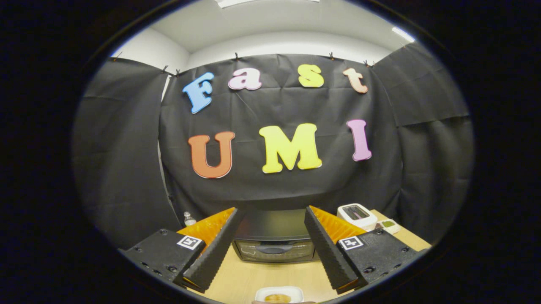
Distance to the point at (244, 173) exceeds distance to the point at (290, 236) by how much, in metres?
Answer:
0.420
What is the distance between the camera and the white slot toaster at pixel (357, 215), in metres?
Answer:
0.428
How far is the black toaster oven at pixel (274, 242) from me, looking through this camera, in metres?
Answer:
0.320
